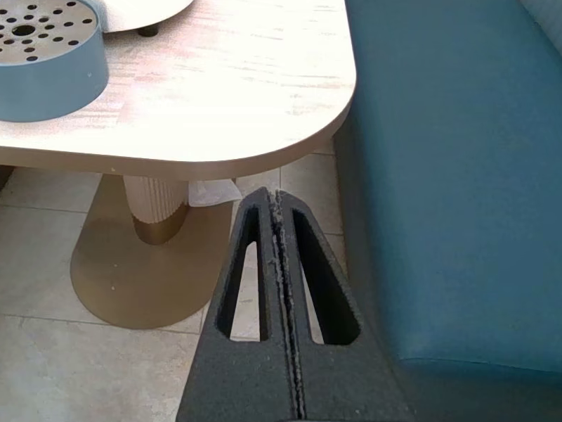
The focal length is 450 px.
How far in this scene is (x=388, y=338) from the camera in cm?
64.1

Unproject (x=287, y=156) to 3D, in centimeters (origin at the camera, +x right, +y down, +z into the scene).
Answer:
(0.3, -4.3, 36.5)

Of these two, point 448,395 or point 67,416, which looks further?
point 67,416

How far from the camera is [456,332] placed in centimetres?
60.4

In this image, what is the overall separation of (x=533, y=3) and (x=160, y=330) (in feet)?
4.17

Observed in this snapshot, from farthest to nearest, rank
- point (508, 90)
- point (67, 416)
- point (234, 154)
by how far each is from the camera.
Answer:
point (508, 90) → point (67, 416) → point (234, 154)

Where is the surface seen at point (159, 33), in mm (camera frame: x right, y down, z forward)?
(-122, -176, 441)

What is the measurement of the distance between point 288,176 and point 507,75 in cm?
59.7

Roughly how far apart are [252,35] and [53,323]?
814 millimetres

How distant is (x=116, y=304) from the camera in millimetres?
1012

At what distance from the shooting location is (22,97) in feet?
1.06

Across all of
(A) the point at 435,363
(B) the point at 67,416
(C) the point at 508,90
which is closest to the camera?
(A) the point at 435,363

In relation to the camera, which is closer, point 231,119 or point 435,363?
point 231,119

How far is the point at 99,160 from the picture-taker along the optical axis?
33.1cm

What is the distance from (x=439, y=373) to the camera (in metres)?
0.62

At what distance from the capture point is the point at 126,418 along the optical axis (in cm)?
85.0

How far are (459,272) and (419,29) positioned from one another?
70.0cm

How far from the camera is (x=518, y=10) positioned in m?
1.21

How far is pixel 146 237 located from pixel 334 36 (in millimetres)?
813

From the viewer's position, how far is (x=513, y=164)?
808 mm

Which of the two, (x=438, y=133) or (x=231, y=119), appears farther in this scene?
(x=438, y=133)

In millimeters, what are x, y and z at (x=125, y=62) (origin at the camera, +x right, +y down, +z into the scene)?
(-144, -136, 405)

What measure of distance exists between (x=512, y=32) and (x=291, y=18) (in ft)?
2.86
